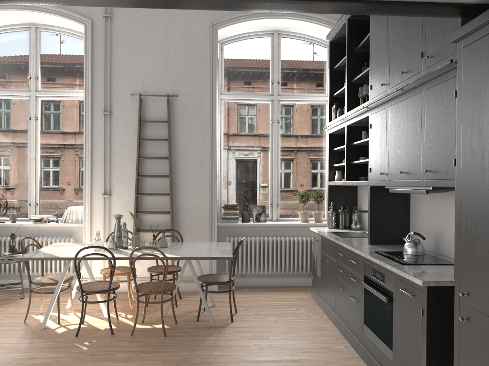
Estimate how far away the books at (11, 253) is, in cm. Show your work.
Edges: (2, 254), (21, 253)
Physical span ≈ 25.7 cm
Apparent span = sqrt((21 - 2)^2 + (254 - 253)^2) = 19 px
Focal length ≈ 420 px
Depth = focal length * physical span / apparent span = 420 * 25.7 / 19 = 568.1 cm
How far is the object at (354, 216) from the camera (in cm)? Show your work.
Edges: (354, 206), (352, 229)
Physical span ≈ 30.6 cm
Apparent span = sqrt((354 - 352)^2 + (229 - 206)^2) = 23 px
Depth = focal length * physical span / apparent span = 420 * 30.6 / 23 = 558.8 cm
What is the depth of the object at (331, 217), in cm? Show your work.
Edges: (331, 202), (331, 228)
Physical span ≈ 36.1 cm
Apparent span = 228 - 202 = 26 px
Depth = focal length * physical span / apparent span = 420 * 36.1 / 26 = 583.2 cm
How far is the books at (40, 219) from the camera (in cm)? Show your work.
Edges: (30, 220), (49, 218)
Physical span ≈ 27.4 cm
Apparent span = sqrt((49 - 30)^2 + (220 - 218)^2) = 19 px
Depth = focal length * physical span / apparent span = 420 * 27.4 / 19 = 605.7 cm
